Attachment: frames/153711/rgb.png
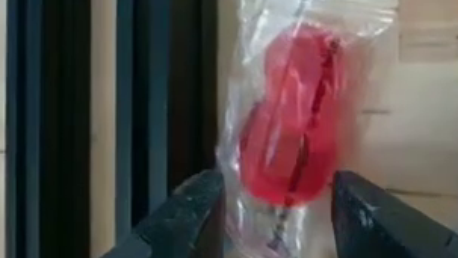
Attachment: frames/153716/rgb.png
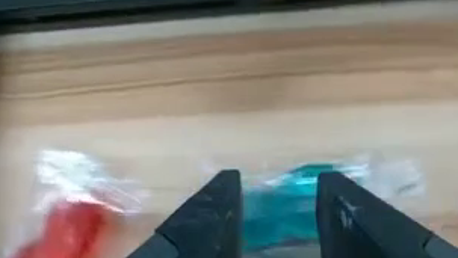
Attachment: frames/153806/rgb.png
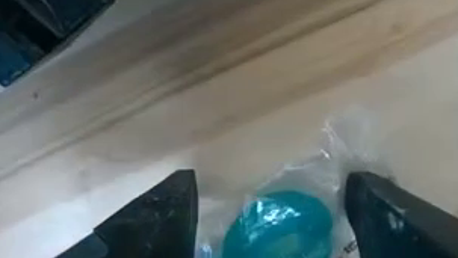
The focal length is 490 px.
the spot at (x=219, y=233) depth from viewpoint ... 10.5 cm
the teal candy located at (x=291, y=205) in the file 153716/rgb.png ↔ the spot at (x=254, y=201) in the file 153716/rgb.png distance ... 1.2 cm
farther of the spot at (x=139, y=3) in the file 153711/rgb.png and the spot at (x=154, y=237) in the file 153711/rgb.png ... The spot at (x=139, y=3) in the file 153711/rgb.png
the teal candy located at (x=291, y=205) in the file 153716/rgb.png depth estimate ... 15.4 cm
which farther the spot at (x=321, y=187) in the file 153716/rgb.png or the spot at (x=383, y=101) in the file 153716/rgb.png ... The spot at (x=383, y=101) in the file 153716/rgb.png
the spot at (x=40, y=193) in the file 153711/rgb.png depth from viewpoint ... 16.1 cm
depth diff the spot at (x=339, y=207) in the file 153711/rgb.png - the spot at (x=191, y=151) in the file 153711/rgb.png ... -3.4 cm
